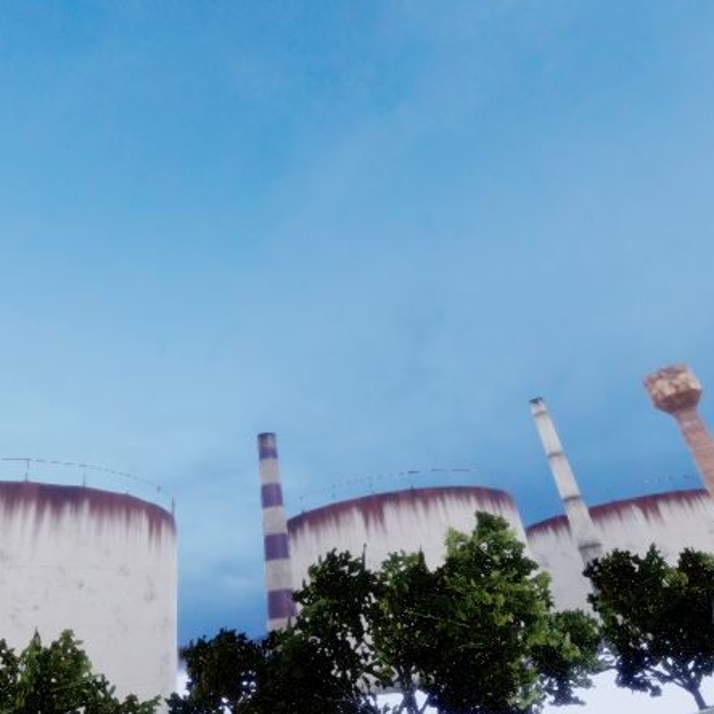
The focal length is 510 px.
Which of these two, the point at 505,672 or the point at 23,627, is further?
the point at 23,627

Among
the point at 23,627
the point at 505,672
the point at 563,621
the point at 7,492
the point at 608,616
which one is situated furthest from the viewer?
the point at 7,492

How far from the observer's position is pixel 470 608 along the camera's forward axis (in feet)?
42.7

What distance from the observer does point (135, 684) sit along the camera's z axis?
62.6 metres

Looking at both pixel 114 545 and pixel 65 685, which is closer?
pixel 65 685

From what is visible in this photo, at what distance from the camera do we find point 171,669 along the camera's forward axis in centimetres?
7235

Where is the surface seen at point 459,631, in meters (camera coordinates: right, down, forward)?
(2.74, 7.67, 14.11)

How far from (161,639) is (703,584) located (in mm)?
72640

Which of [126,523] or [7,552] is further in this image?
[126,523]

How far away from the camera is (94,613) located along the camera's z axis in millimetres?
60841

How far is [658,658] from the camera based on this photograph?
843 inches

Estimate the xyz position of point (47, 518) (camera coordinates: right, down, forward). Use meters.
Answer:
(-40.01, 21.20, 61.63)

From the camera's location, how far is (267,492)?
75.2m

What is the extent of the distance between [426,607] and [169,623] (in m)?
76.3

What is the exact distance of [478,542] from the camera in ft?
68.9

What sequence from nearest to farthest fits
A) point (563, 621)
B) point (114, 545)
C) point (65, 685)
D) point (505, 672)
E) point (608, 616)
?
1. point (65, 685)
2. point (505, 672)
3. point (563, 621)
4. point (608, 616)
5. point (114, 545)

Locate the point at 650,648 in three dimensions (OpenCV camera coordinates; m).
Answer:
(11.56, 11.81, 21.11)

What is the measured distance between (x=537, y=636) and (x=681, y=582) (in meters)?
8.15

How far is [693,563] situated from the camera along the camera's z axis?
22932mm

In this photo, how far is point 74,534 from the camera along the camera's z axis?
63.0 meters

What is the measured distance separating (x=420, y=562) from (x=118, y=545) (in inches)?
2656

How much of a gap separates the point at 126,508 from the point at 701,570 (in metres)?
69.7

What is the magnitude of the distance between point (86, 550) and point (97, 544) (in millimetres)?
1845
